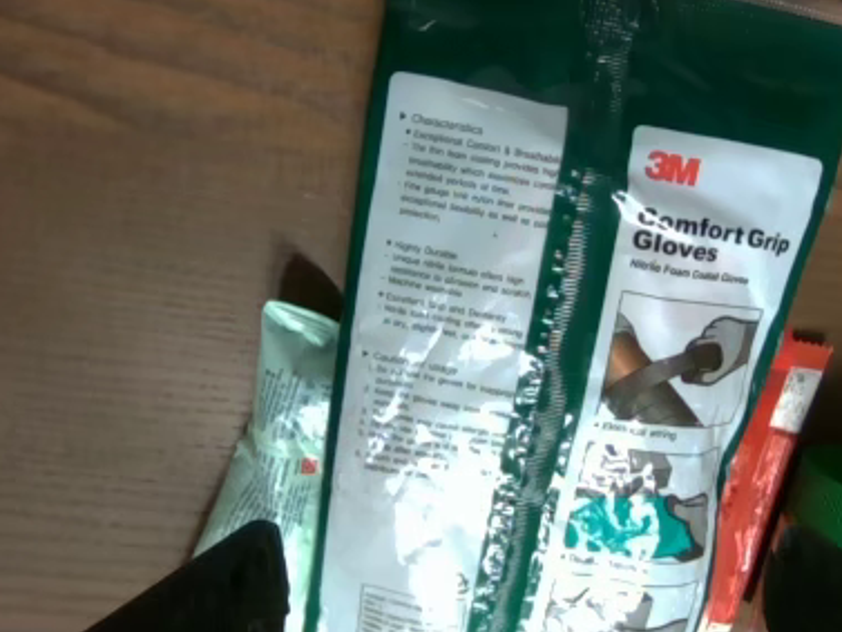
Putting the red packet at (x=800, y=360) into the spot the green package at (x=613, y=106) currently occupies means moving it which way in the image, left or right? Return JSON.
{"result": "left"}
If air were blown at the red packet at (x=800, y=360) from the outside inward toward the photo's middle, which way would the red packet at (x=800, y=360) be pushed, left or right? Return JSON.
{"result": "left"}
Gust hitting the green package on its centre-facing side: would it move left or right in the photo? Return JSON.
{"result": "right"}
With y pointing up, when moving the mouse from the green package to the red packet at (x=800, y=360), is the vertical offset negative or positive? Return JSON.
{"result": "negative"}
